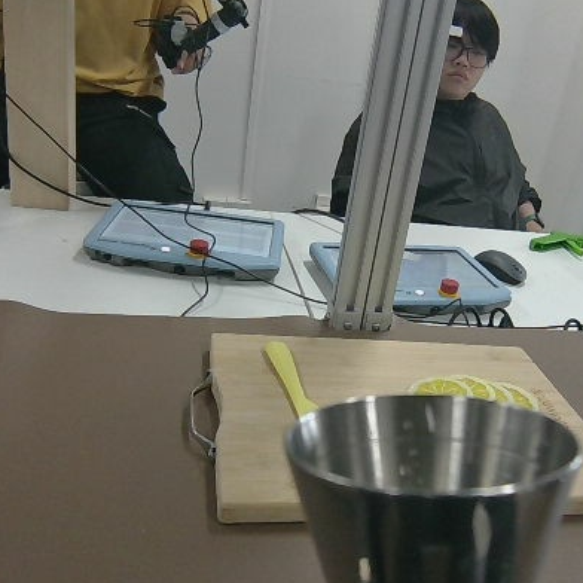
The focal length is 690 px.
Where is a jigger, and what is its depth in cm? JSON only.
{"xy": [433, 497], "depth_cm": 12.7}
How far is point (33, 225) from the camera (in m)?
1.130
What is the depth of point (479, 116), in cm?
180.5
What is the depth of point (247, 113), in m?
2.491
